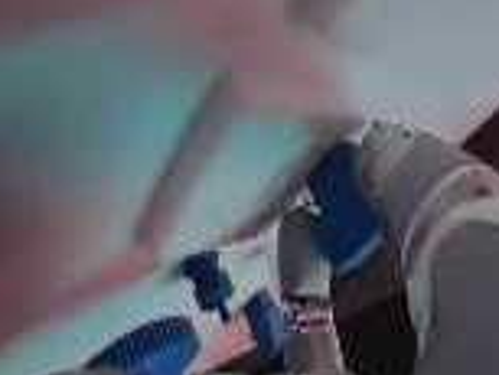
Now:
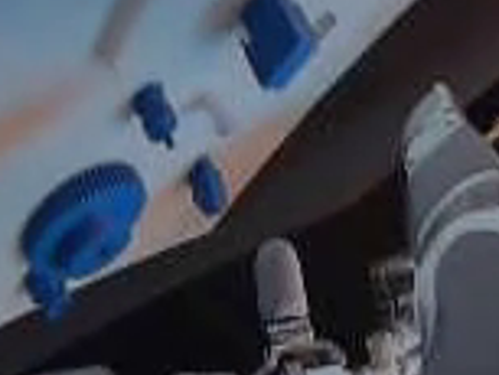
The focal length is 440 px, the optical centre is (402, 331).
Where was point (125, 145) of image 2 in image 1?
[179, 307]
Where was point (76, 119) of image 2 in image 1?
[120, 297]
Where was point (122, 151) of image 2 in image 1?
[176, 311]
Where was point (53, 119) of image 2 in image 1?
[93, 302]
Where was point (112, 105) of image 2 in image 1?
[160, 277]
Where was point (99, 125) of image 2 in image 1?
[146, 296]
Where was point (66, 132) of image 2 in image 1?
[110, 308]
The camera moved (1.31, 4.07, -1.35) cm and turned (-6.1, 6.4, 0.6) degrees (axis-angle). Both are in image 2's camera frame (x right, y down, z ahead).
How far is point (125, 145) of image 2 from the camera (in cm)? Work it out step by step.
Same point in image 1: (179, 307)
Lens distortion: too large to triangulate
Depth by eye ~ 16.2 cm
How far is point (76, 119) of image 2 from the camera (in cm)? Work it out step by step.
Same point in image 1: (120, 297)
Lens distortion: too large to triangulate
Depth by eye ~ 12.5 cm
